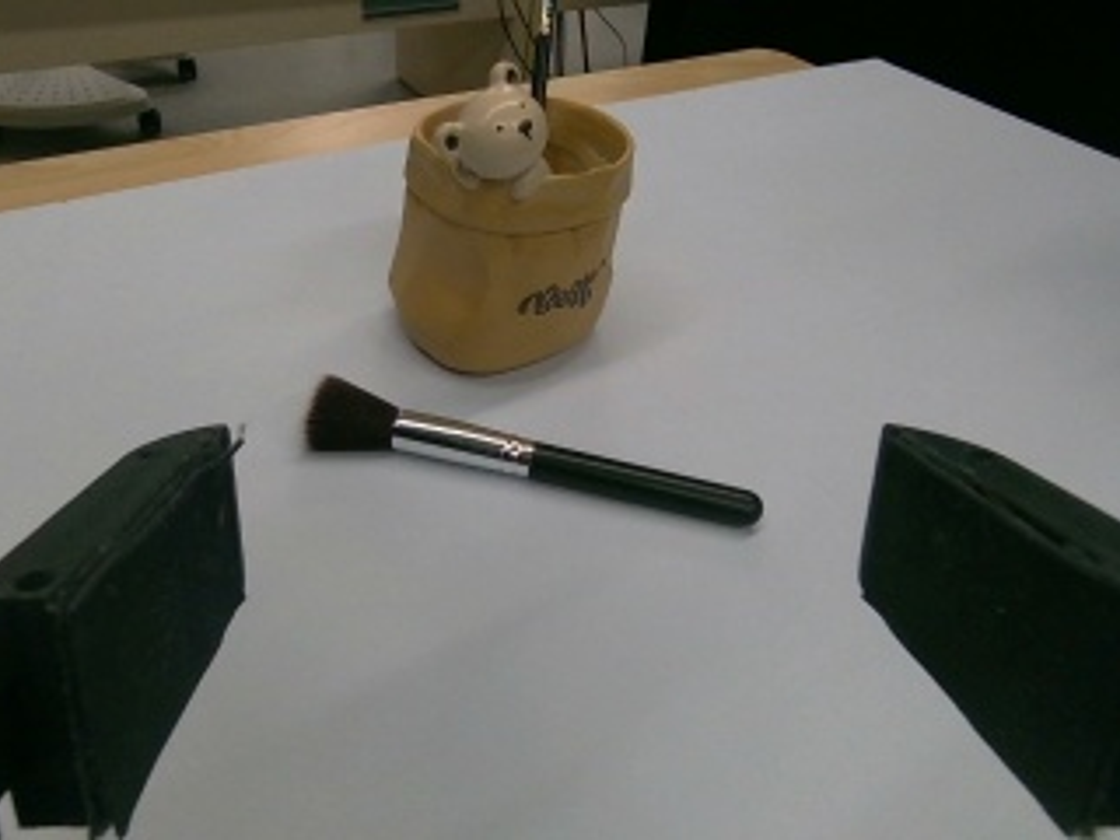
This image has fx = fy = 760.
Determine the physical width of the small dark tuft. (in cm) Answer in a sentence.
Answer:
The estimated width of the small dark tuft is 2.6 cm.
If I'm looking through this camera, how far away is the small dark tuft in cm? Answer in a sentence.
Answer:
From the viewpoint of this photo, the small dark tuft is 24.6 cm away.
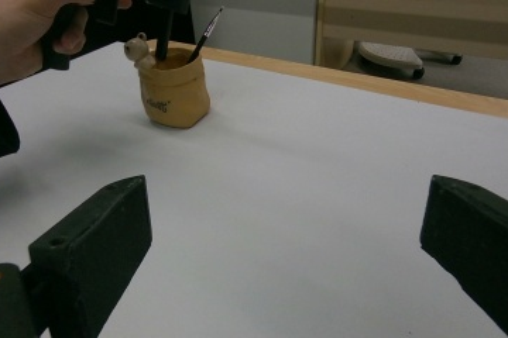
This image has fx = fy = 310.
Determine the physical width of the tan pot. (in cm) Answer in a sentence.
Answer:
The estimated width of the tan pot is 7.9 cm.
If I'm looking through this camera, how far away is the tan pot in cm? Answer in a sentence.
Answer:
From the viewpoint of this photo, the tan pot is 35.5 cm away.
